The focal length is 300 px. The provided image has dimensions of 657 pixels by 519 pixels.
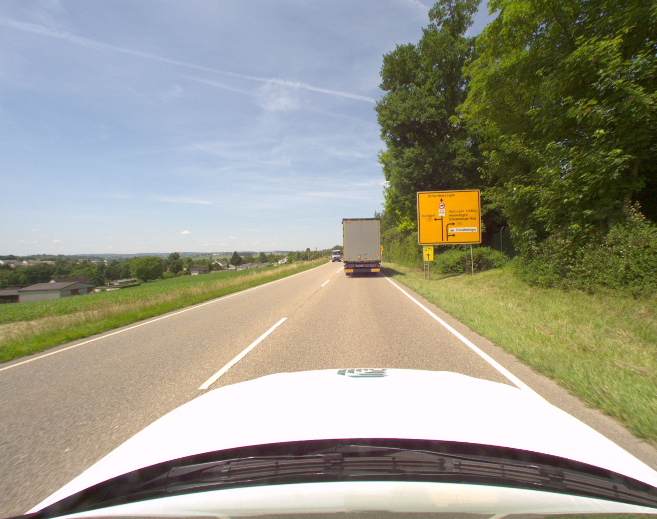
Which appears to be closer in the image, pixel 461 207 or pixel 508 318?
pixel 508 318

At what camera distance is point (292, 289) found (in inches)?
588

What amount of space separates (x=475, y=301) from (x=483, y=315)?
202cm

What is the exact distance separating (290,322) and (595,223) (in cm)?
969

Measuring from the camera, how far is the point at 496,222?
74.2ft

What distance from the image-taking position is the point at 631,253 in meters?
7.02

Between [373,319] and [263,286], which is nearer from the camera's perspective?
[373,319]

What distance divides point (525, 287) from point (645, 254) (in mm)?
4059

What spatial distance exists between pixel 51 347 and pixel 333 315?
564 cm

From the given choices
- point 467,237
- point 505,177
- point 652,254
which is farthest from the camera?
point 467,237

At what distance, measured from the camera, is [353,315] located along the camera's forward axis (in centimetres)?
783

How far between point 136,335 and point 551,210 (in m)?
11.9

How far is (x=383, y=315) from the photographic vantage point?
753 cm

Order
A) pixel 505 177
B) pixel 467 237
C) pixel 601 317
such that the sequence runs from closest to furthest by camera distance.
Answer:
pixel 601 317 < pixel 505 177 < pixel 467 237

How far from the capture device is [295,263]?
44288mm

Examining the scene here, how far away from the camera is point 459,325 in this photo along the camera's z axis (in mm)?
6203

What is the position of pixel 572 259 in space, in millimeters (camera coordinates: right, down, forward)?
(7653, -15, 8799)

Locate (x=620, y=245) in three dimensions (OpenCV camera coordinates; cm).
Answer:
(768, -35, 728)

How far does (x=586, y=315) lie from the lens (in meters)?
6.07

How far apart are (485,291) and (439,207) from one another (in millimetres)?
7379

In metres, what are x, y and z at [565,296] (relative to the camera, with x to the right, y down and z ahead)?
(6.94, 1.06, 8.29)

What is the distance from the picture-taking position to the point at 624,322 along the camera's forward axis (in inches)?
214
